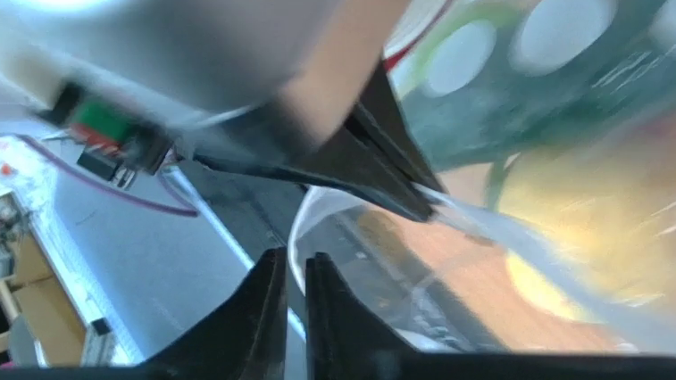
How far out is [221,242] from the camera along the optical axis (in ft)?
2.12

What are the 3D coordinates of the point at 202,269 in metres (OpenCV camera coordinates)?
(-0.165, 0.097, 0.688)

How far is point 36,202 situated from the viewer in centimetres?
107.5

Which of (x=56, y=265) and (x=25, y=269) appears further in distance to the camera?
(x=25, y=269)

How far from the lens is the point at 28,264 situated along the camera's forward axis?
4.447ft

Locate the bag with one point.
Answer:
[671, 74]

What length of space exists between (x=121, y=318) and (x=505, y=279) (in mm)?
690

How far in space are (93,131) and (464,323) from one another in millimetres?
400

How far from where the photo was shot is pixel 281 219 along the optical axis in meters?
0.56

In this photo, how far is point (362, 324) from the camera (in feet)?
0.31

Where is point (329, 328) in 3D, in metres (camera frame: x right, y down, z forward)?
(-0.002, 0.023, 0.097)

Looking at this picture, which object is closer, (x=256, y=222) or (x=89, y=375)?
(x=89, y=375)

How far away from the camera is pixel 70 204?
953 millimetres

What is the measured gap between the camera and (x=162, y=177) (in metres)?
0.70

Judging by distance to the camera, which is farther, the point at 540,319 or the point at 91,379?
the point at 540,319

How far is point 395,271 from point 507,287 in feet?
0.32

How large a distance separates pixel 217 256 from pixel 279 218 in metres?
0.13

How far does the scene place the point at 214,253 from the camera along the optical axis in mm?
659
